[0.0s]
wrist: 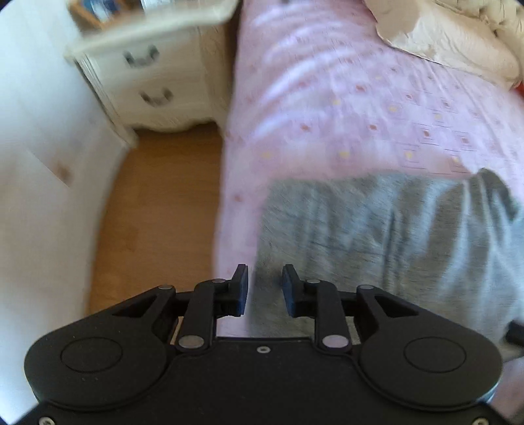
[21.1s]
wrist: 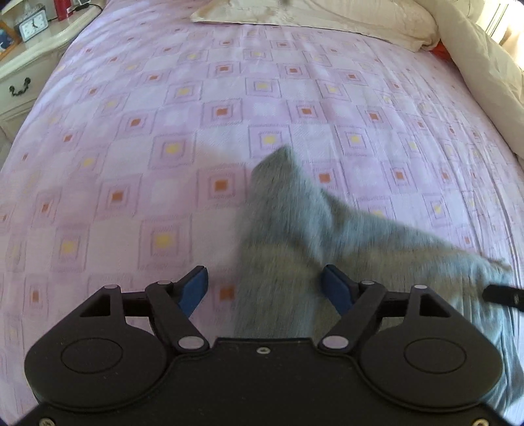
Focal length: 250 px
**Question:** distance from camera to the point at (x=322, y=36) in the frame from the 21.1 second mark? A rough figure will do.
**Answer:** 338 mm.

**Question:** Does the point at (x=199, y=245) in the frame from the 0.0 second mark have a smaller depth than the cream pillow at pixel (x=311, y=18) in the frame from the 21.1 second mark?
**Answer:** No.

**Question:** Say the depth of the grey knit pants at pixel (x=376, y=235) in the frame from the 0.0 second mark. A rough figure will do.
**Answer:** 178 mm.

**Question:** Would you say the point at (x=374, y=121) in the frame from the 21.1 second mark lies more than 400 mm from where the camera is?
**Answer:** No.

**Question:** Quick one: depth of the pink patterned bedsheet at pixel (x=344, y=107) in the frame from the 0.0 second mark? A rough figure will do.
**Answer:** 272 mm.

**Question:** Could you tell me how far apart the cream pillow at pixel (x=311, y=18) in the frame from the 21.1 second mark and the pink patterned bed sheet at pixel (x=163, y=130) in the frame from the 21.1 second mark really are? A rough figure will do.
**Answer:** 393 mm.

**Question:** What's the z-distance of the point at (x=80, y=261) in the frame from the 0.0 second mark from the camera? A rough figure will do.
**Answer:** 668 mm.

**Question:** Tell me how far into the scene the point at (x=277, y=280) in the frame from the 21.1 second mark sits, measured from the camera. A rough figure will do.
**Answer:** 138 mm.

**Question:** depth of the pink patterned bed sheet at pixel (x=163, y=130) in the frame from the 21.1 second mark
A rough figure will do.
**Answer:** 197 mm.

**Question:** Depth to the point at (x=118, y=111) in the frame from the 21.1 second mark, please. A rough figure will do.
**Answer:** 203 mm.

